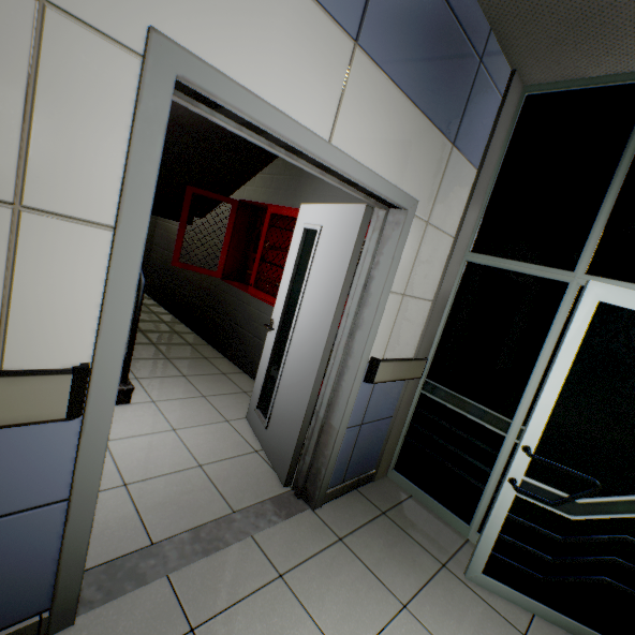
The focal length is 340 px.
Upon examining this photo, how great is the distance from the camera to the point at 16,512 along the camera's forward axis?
1169mm

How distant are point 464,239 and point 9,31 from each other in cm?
261

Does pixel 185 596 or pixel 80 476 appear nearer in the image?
pixel 80 476

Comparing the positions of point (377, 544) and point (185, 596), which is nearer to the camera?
point (185, 596)

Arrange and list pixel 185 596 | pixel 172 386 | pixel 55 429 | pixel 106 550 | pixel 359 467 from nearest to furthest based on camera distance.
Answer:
pixel 55 429, pixel 185 596, pixel 106 550, pixel 359 467, pixel 172 386

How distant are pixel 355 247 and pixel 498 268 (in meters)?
1.16

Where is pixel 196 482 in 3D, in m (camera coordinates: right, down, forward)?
(-0.83, 1.13, 2.37)

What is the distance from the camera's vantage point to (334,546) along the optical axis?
2145mm

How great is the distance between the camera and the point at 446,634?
5.84 ft

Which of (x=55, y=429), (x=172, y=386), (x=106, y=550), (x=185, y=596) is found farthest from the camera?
(x=172, y=386)

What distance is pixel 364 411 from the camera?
2497 mm

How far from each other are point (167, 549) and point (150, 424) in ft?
4.10

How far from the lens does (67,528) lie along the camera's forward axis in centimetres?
126

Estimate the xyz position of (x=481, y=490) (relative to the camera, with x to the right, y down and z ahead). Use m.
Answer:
(1.23, 1.29, 2.53)

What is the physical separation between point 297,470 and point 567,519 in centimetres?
170

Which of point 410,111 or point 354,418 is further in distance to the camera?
point 354,418

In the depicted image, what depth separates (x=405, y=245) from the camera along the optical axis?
7.19ft

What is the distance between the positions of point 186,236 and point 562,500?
19.7 feet

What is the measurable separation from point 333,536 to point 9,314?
2124 millimetres

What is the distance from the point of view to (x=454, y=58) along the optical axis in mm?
1936

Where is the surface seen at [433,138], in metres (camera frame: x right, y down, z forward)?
(0.70, -1.06, 2.04)

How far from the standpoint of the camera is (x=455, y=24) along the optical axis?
72.9 inches

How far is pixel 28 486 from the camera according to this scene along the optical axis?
1.17m
